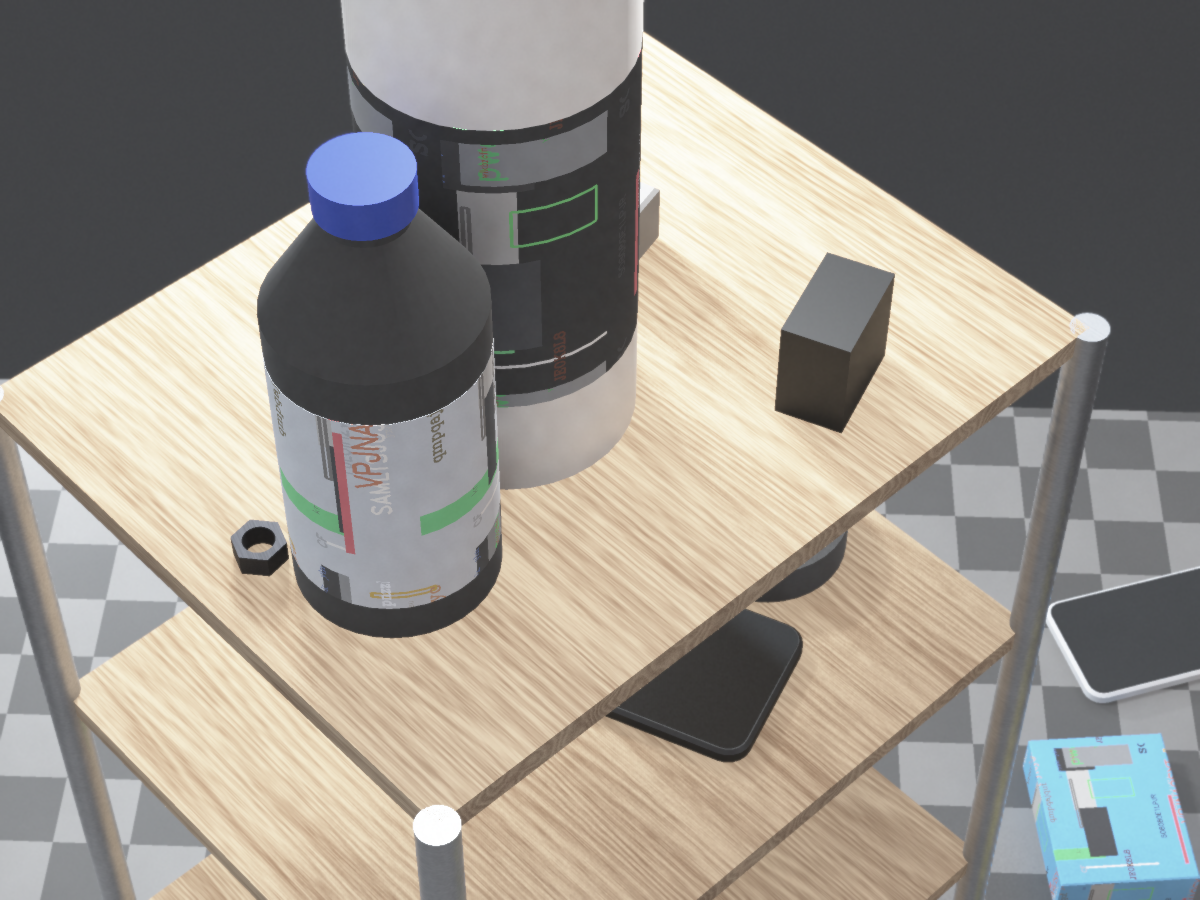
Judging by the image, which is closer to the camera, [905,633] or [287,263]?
[287,263]

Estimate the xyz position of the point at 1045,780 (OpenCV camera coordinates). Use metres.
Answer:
(0.241, 0.179, 1.323)

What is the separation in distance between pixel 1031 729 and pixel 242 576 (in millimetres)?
701

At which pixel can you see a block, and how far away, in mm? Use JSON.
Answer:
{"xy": [833, 342], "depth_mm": 800}

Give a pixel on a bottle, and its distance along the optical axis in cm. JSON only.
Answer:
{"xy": [383, 400], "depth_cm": 68.8}

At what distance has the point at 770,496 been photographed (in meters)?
0.808

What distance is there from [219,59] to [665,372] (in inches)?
88.86

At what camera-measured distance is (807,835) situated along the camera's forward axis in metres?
1.118

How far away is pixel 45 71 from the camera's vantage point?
9.798 feet

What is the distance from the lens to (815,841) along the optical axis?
3.662ft

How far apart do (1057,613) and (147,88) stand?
1.824 m

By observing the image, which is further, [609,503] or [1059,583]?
[1059,583]

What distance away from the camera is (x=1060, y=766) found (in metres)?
1.329

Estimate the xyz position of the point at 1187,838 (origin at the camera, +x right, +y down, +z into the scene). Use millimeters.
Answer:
(312, 206, 1298)

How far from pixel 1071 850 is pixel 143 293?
1668 millimetres

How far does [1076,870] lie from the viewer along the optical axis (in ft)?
4.215

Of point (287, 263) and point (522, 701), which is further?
point (522, 701)

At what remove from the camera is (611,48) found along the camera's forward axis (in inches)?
27.31

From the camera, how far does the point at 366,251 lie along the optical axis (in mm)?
672
